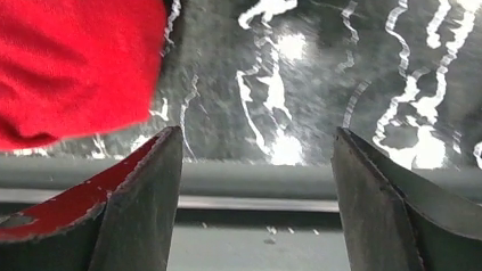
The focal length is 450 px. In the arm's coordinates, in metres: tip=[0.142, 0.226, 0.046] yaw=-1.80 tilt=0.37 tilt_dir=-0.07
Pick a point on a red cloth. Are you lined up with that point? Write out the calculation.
Red cloth: pixel (30, 14)
Where the gripper would land: (262, 80)
Gap right in the image ≈ -0.075 m
Gap up in the image ≈ 0.038 m
Image right, in the arm's axes = (cos(yaw), sin(yaw)) = (cos(-1.80), sin(-1.80)) = (-0.227, -0.974)
Image up, in the arm's axes = (-sin(yaw), cos(yaw)) = (0.974, -0.227)
Move = gap right × image right + gap up × image up = -0.075 × (-0.227, -0.974) + 0.038 × (0.974, -0.227) = (0.054, 0.064) m
Target = tip + move = (0.142, 0.226) + (0.054, 0.064) = (0.196, 0.290) m
Distance to move = √(0.054² + 0.064²) = 0.084 m
Lined up (within 0.02 m)? 0.084 ≥ 0.02, so no
